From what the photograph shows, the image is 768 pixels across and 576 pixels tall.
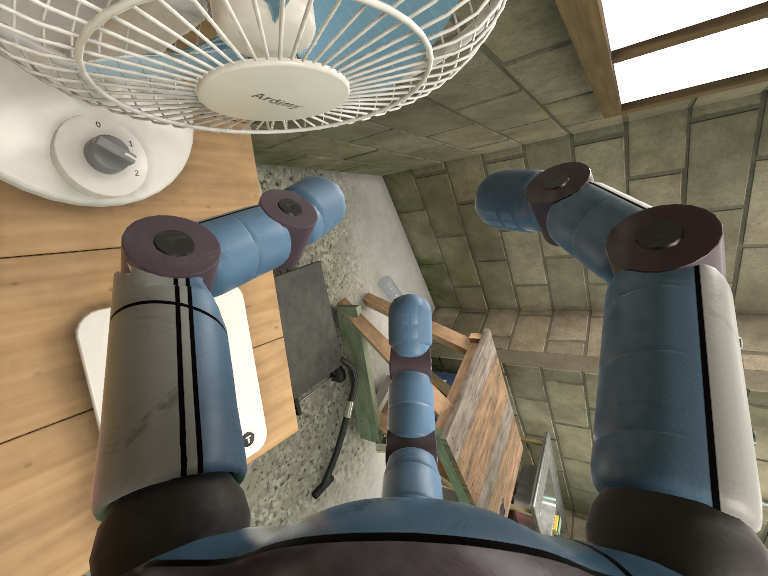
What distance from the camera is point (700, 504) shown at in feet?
0.143

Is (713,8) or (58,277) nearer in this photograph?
(58,277)

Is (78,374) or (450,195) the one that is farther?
(450,195)

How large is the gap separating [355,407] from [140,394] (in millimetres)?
1932

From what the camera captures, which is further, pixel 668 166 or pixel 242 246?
pixel 668 166

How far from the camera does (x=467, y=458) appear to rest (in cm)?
124.8

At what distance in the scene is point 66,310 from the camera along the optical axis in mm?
334

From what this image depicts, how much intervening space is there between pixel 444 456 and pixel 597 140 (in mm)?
1429

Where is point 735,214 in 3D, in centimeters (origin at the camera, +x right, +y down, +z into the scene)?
(145.4, -30.4, 153.1)

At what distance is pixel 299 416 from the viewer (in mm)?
1637

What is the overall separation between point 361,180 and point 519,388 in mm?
1502

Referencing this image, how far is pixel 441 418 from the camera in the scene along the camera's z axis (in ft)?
4.048

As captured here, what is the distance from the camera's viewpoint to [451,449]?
3.755ft

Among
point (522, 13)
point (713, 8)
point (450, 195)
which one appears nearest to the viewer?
point (522, 13)

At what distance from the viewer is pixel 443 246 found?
91.19 inches

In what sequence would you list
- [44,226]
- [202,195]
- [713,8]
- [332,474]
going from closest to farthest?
[44,226] → [202,195] → [713,8] → [332,474]

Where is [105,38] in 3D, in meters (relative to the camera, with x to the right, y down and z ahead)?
(-0.195, -0.175, 0.259)

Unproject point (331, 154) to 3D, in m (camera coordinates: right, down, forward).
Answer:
(-0.206, -0.524, 1.454)

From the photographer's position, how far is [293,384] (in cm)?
145.6

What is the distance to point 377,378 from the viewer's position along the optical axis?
6.964 feet

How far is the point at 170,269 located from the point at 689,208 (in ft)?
0.319

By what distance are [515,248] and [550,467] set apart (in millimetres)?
1361

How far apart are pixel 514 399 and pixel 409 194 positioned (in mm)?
1399
